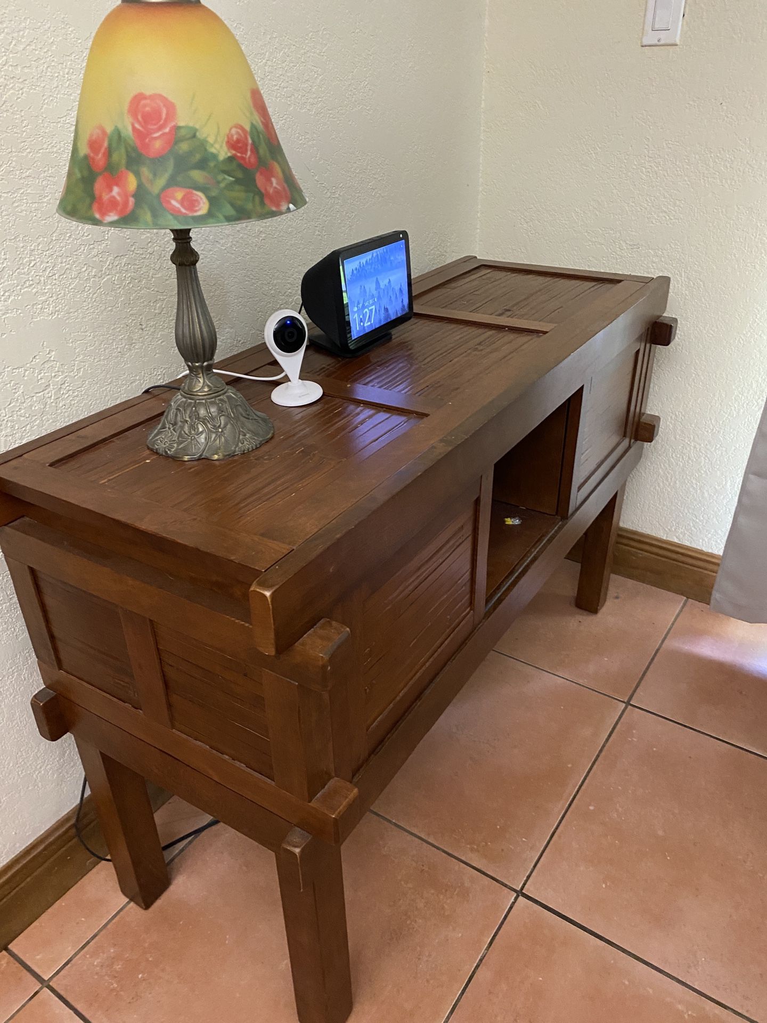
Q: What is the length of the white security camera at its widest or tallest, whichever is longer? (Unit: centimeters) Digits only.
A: 10.5
